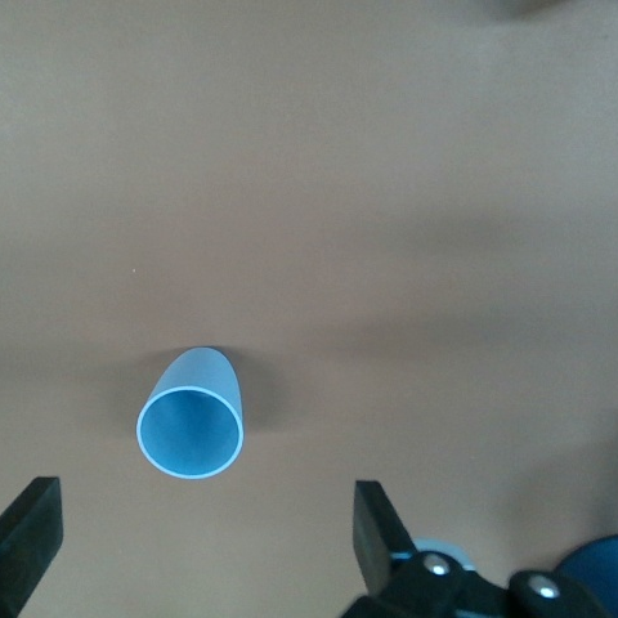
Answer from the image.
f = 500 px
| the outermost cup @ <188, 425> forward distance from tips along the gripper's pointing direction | 26.4 cm |
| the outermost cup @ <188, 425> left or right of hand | left |
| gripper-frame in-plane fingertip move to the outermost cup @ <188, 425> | left: 3.6 cm, down: 7.1 cm |
